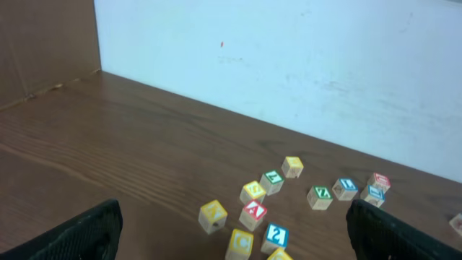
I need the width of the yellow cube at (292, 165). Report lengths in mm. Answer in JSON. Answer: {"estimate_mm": 41}
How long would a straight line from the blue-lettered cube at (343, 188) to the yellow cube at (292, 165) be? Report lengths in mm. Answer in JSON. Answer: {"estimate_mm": 103}
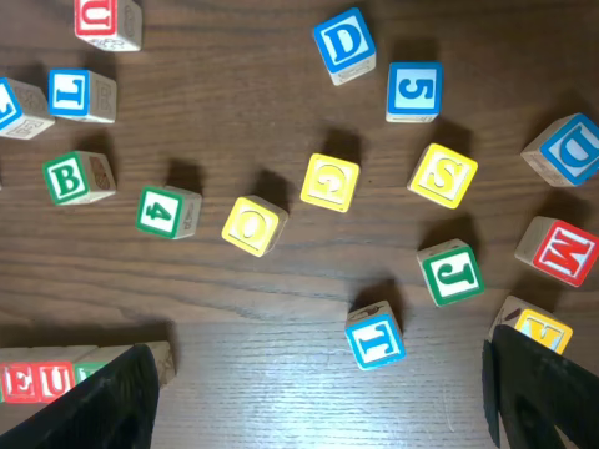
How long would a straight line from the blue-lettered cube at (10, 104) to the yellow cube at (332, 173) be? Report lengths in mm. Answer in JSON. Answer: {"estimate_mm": 227}
